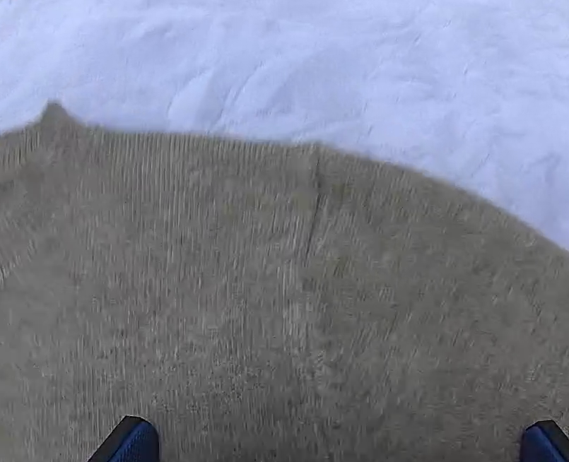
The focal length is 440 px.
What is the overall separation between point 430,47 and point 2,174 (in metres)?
0.166

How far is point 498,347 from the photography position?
95 mm

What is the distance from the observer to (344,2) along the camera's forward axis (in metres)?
0.164

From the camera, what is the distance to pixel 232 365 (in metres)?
0.099

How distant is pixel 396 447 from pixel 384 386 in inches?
0.58

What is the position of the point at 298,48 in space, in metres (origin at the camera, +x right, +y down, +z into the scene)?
(0.004, -0.069, 0.154)

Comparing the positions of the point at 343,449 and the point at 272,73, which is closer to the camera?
the point at 343,449

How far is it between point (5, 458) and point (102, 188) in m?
0.087

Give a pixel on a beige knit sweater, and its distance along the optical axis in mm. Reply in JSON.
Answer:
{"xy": [261, 351], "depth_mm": 99}

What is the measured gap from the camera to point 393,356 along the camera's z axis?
0.096m

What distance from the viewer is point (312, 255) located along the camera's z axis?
10.8 cm

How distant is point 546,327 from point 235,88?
0.408 feet

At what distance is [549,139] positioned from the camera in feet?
0.410

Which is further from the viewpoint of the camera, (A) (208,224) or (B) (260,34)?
(B) (260,34)

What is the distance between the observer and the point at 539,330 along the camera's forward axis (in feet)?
0.312

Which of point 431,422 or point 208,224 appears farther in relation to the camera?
point 208,224

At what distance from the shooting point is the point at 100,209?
0.126 meters

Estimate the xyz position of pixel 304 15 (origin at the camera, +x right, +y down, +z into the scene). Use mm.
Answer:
(6, -88, 163)

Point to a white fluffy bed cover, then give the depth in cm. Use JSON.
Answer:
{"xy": [369, 13], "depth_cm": 15.9}
